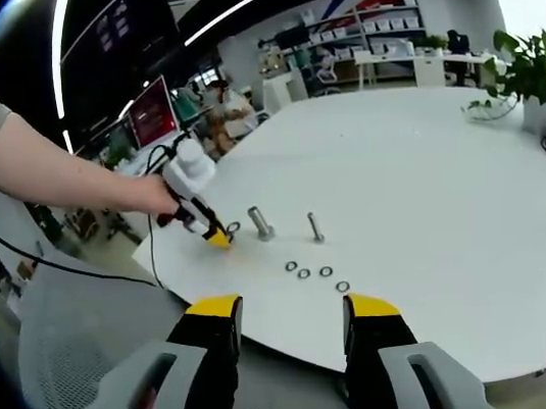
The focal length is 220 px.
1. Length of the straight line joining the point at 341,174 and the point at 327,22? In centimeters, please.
Approximately 529.0 centimeters
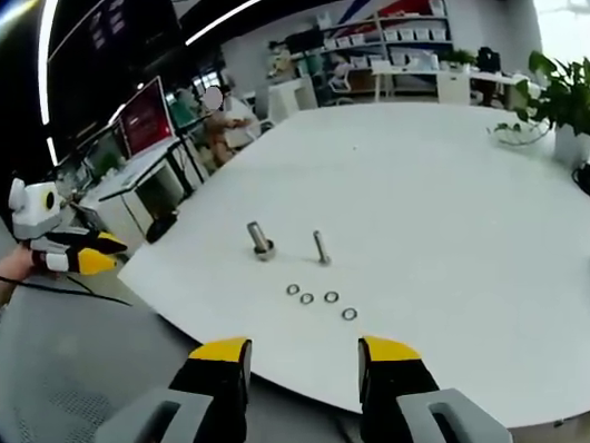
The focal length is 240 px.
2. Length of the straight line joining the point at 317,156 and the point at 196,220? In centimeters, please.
Approximately 37.5 centimeters
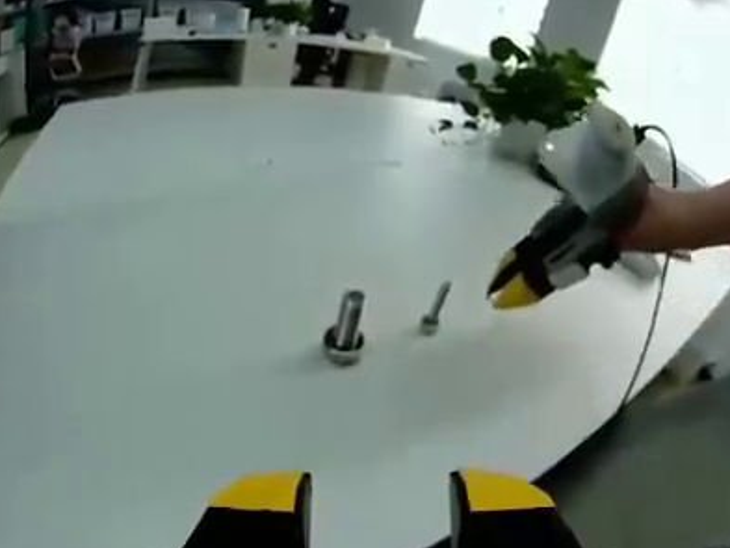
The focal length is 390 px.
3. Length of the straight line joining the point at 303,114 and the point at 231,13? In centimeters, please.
Approximately 266.4 centimeters
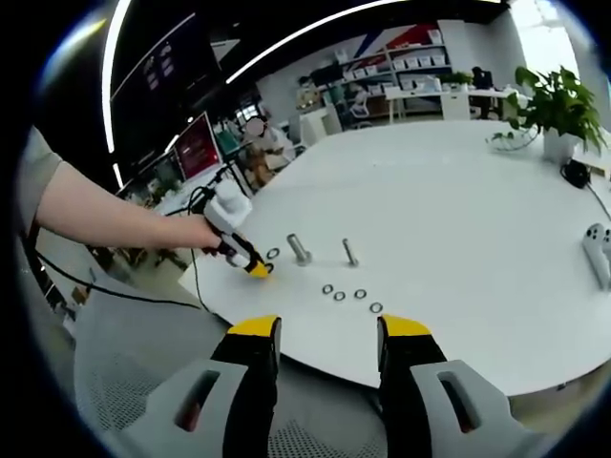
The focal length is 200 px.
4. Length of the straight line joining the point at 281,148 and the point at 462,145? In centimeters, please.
Approximately 203.4 centimeters
